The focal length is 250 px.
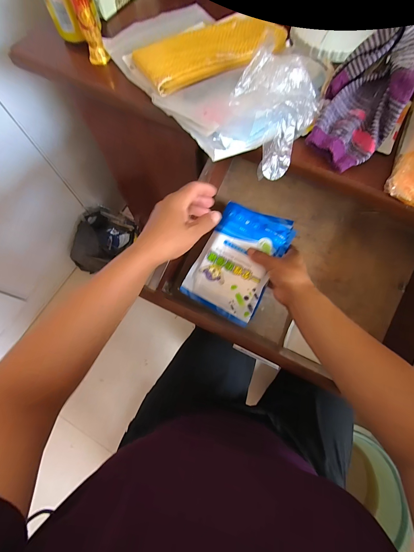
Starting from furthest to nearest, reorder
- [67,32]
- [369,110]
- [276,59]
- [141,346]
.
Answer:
[141,346] > [67,32] > [369,110] > [276,59]

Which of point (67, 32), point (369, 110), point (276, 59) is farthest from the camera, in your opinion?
point (67, 32)

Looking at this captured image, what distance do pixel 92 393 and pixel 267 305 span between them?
2.456 feet

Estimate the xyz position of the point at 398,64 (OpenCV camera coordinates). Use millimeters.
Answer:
(194, -214, 252)

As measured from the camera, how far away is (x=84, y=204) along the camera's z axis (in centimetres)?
87.5

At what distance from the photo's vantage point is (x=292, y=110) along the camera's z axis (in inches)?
10.05

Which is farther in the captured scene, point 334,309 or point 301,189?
point 301,189

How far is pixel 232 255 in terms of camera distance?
0.41m

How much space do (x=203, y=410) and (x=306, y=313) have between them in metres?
0.23

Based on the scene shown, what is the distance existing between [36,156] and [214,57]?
0.59 m

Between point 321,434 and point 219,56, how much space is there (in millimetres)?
582

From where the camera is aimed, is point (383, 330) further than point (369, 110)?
Yes

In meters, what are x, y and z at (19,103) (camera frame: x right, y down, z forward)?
(-0.436, -0.402, 0.581)

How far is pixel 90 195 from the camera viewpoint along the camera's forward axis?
87.7cm

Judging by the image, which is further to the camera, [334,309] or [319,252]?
[319,252]

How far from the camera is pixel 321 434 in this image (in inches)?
16.50

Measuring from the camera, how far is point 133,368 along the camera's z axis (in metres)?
0.92

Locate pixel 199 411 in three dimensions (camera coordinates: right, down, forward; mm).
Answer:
(-12, 213, 390)

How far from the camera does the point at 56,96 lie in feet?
2.08

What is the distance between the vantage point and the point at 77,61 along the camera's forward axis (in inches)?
15.82

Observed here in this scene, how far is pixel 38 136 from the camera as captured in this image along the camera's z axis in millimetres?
646

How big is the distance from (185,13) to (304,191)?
333 millimetres

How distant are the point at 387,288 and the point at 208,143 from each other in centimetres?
36.7
